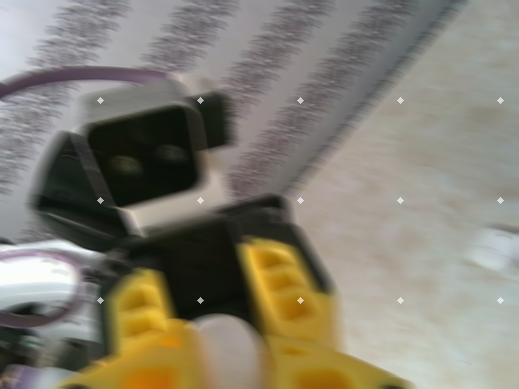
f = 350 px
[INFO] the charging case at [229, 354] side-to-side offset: 0.2 cm to the left
